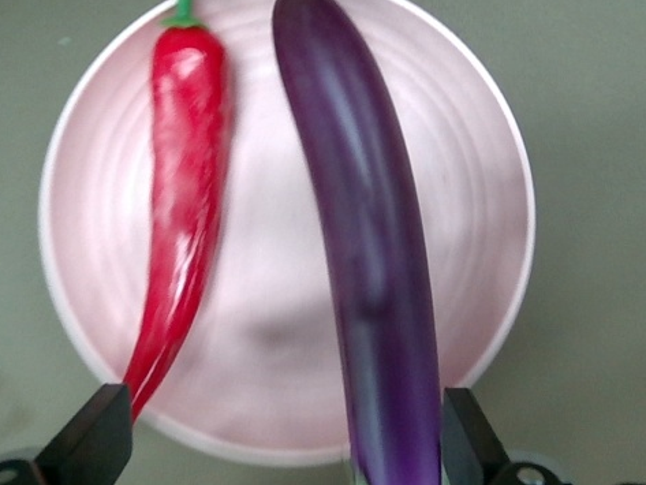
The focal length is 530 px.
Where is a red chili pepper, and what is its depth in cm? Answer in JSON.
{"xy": [189, 64], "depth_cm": 19.9}
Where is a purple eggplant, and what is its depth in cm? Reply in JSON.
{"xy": [332, 75], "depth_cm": 18.5}
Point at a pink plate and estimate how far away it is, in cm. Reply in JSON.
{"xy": [250, 392], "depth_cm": 23.2}
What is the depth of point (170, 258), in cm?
21.1
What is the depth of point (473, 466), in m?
0.118
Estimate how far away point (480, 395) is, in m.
0.242
